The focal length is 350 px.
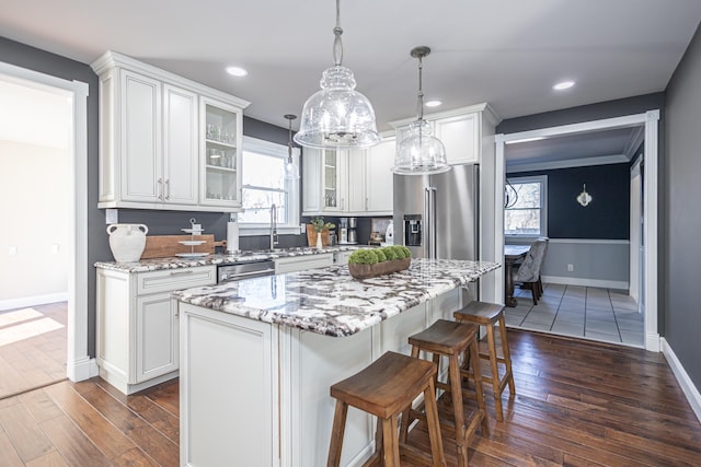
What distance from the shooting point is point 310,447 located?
52.2 inches

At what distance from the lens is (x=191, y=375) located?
4.95 ft

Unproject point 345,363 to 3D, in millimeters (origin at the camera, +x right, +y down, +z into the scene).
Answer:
(-21, 566, 1509)

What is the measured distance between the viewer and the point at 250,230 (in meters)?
3.92

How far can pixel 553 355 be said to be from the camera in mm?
3170

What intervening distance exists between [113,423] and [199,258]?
125cm

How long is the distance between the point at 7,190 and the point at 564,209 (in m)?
9.27

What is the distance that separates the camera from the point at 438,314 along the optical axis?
2391 millimetres

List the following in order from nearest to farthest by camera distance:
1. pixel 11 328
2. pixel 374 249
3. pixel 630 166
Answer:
1. pixel 374 249
2. pixel 11 328
3. pixel 630 166

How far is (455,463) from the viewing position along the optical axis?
173 centimetres

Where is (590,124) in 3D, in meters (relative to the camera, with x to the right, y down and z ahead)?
(2.52, -1.15, 3.64)

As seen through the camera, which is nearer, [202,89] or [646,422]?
[646,422]

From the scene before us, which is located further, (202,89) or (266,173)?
(266,173)

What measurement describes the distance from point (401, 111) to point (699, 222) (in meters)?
2.65

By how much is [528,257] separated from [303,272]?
425 centimetres

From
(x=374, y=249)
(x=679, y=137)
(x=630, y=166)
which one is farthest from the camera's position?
(x=630, y=166)

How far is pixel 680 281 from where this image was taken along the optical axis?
8.70 ft

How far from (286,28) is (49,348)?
357 cm

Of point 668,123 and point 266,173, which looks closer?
point 668,123

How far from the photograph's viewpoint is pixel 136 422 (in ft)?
6.84

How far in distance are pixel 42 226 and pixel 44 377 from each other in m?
3.61

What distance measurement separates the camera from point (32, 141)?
4.96 metres

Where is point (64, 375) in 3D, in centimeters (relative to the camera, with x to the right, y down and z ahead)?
(-223, 111, 271)
